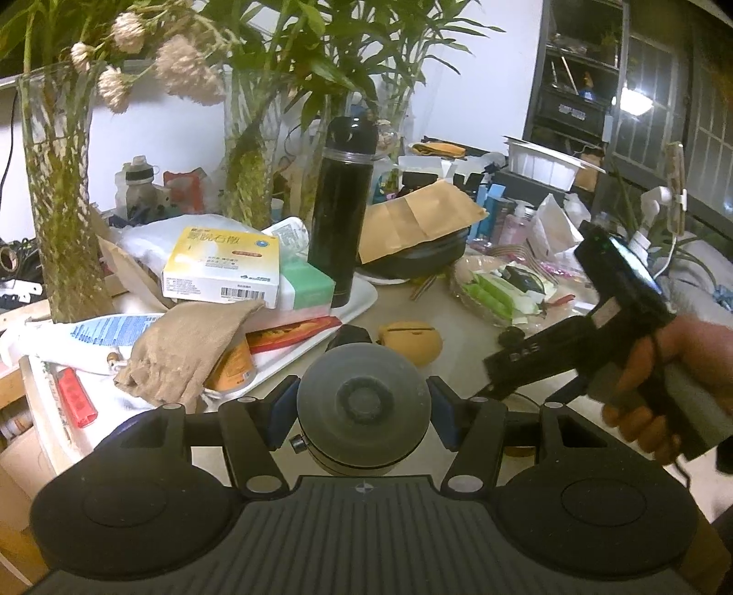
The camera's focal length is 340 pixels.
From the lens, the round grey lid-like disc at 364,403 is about 0.13 m away.
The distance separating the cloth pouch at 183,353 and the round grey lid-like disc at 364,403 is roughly 0.16 m.
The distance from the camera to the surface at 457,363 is 0.39 m.
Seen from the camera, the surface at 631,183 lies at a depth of 1.46 m.
